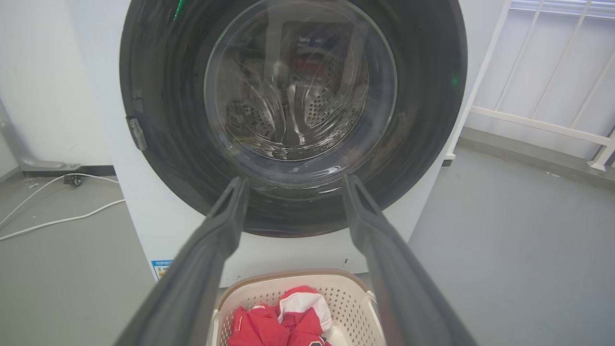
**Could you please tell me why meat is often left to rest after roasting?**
Resting helps the meat keep its juices when it is sliced.

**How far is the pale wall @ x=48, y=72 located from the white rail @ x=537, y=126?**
243.7 cm

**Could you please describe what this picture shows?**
A two-fingered gripper is held in front of a white front-loading washing machine, with a basket of red and white laundry on the grey floor below it.

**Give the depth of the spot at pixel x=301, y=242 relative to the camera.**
52.4 cm

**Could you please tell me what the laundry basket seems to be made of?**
It seems to be made of plastic.

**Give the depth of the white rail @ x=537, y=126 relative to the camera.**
142.6 cm

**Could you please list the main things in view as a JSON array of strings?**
["front-loading washing machine", "laundry basket", "red and white clothing", "gripper fingers", "white cable", "white railing", "grey floor", "wall"]

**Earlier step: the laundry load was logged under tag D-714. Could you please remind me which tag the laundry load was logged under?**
Tag D-714.

